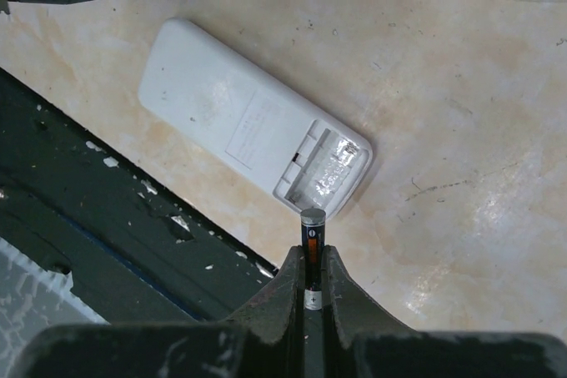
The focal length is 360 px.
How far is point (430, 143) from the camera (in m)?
0.19
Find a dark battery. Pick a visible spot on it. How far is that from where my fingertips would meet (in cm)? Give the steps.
Where the fingertips would meet: pixel (316, 252), depth ≈ 14.9 cm
Dark battery: pixel (312, 214), depth ≈ 13.8 cm
Ahead = object depth - fingertip depth = 13.8 - 14.9 = -1.1 cm
Right of the fingertips ≈ -0.1 cm
Down from the fingertips ≈ -1.6 cm
Straight-line distance = √(ahead² + right² + down²) = √((-1.1)² + (-0.1)² + (-1.6)²) = 1.9 cm
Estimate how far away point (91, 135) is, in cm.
24.0
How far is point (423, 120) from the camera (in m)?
0.18
